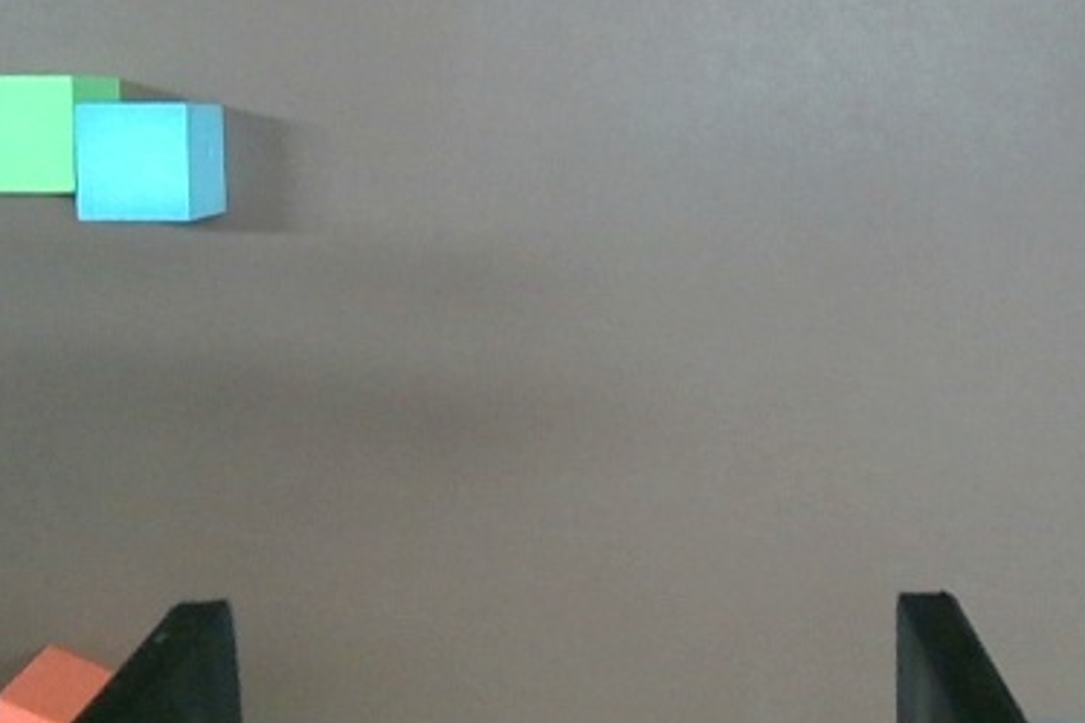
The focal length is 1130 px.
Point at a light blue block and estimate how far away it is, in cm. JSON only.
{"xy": [155, 158], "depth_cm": 57.6}
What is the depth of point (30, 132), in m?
0.575
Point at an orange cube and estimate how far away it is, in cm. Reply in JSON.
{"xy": [42, 695], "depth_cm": 62.1}
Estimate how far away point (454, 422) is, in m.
0.656
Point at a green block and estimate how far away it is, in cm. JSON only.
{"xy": [13, 135], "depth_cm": 57.4}
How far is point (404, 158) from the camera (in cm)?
64.1
